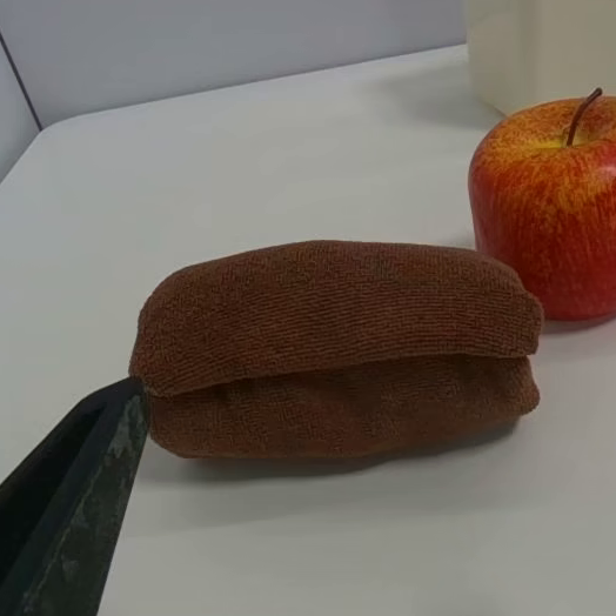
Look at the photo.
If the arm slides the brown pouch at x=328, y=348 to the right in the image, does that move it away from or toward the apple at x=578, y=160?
Toward.
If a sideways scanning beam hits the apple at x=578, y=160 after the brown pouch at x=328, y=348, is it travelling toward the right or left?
Right.
